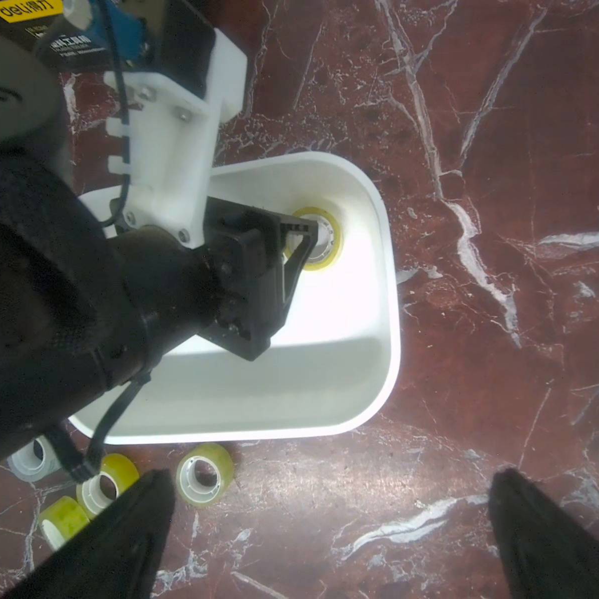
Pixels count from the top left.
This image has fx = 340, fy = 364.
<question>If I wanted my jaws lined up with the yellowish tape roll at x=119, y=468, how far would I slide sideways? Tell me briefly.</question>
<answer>About 18.4 cm to the left.</answer>
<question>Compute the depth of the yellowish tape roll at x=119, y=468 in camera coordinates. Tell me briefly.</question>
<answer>Estimated at 29.3 cm.</answer>
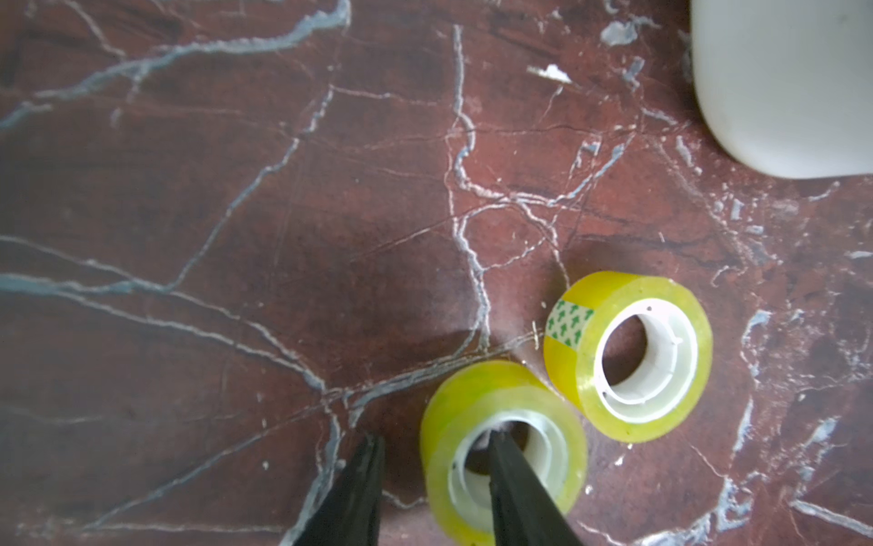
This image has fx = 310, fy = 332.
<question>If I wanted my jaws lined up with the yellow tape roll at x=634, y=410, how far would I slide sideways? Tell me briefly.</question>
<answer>About 6.2 cm to the right.</answer>
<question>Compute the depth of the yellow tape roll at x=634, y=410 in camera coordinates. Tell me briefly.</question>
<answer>Estimated at 9.5 cm.</answer>
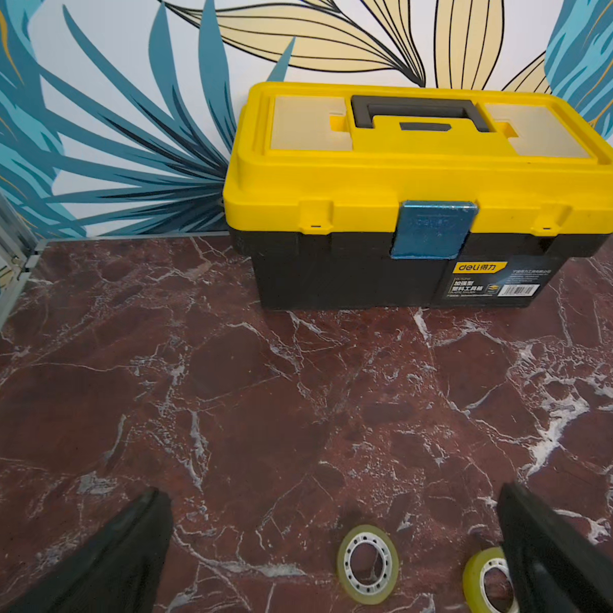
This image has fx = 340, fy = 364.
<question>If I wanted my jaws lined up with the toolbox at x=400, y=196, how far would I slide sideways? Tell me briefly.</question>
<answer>About 5.6 cm to the right.</answer>
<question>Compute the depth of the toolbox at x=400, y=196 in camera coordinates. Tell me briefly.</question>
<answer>Estimated at 28.5 cm.</answer>
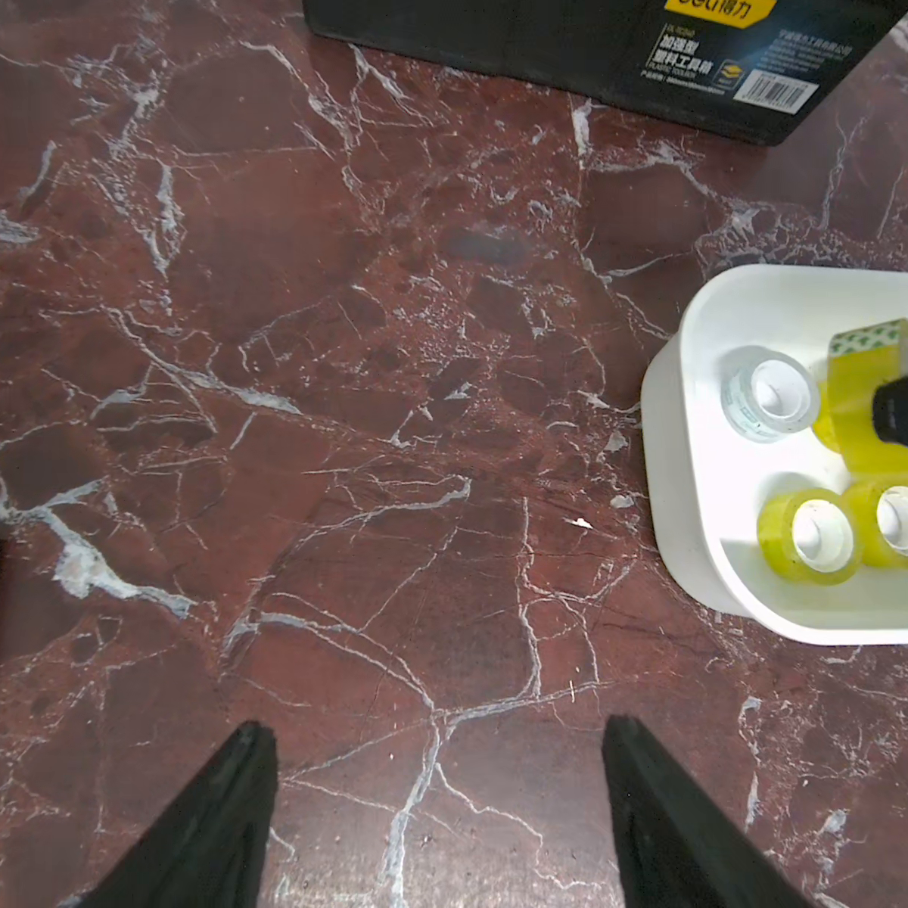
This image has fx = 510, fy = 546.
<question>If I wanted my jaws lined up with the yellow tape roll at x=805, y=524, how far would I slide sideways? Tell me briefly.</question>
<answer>About 20.5 cm to the right.</answer>
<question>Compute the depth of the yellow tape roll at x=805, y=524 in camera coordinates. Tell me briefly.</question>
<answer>Estimated at 28.4 cm.</answer>
